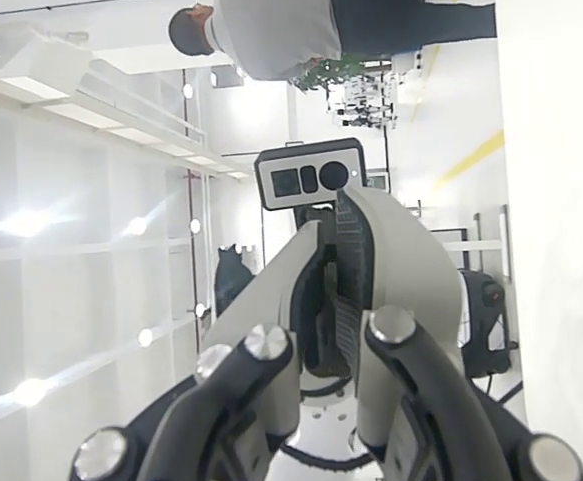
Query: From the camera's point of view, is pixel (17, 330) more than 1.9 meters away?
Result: Yes.
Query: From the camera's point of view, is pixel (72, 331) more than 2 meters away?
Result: Yes.
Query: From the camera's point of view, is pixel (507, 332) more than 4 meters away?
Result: No.
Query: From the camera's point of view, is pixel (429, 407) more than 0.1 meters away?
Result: No.
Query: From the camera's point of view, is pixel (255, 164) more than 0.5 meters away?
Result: No.
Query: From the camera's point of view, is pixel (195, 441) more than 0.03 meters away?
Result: Yes.
